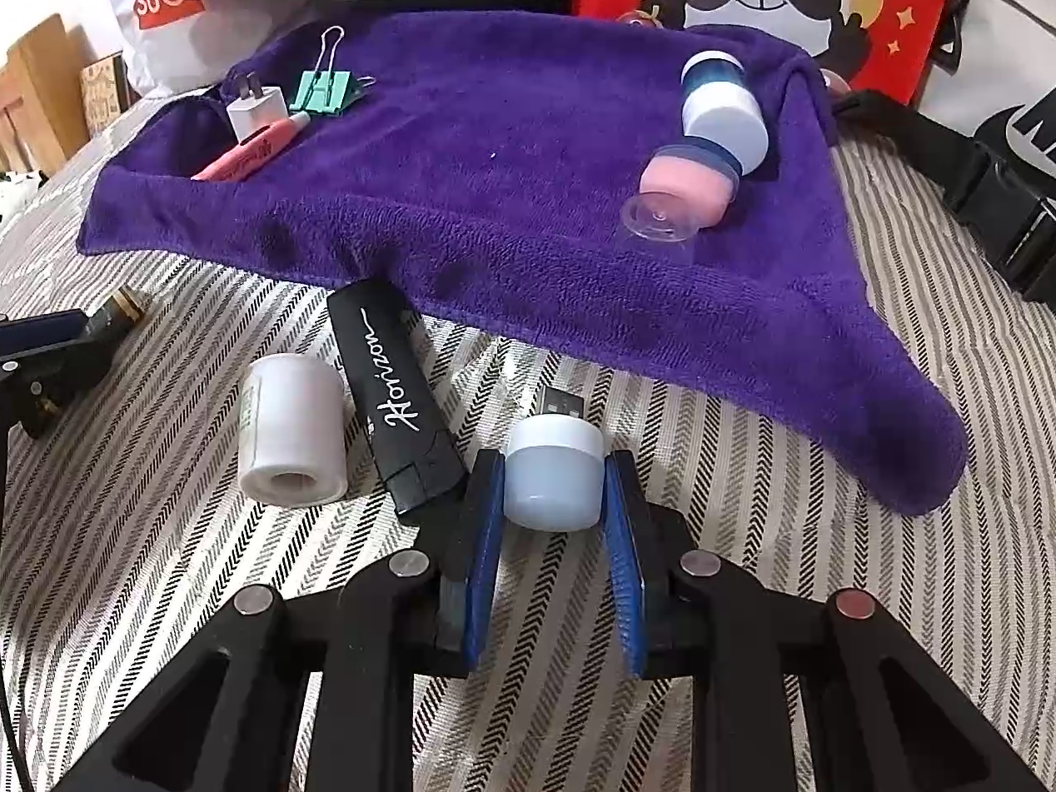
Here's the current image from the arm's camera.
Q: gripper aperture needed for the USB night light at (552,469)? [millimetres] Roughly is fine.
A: 23
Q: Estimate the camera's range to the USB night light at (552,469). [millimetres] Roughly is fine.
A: 109
